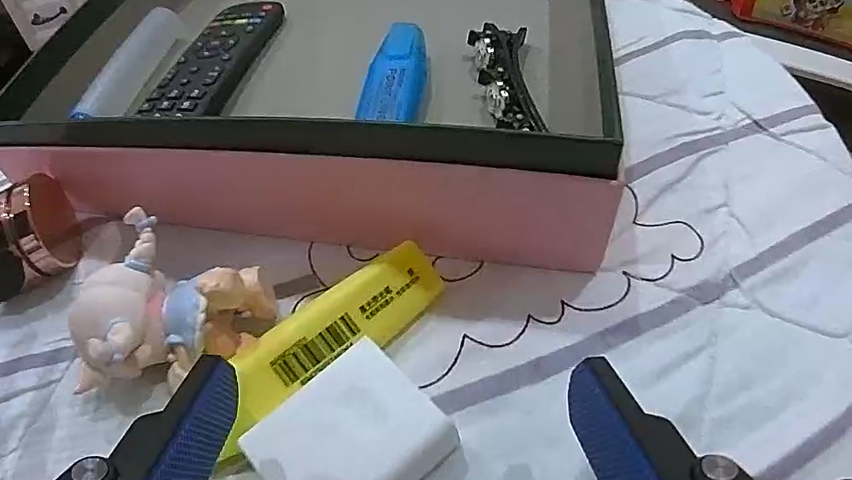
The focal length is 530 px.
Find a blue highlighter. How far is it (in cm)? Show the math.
Position in the image: (397, 76)
Opposite edges: (368, 67), (426, 81)
Span in pixels = sqrt((426 - 368)^2 + (81 - 67)^2) = 60 px
Real span: about 2.6 cm
Depth = focal length * real span / span in pixels = 530 * 2.6 / 60 = 23.0 cm
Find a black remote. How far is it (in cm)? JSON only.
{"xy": [203, 80], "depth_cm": 23.7}
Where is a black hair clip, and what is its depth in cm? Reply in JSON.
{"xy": [496, 45], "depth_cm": 22.8}
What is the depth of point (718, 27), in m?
0.25
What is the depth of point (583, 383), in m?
0.11
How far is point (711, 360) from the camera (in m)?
0.14
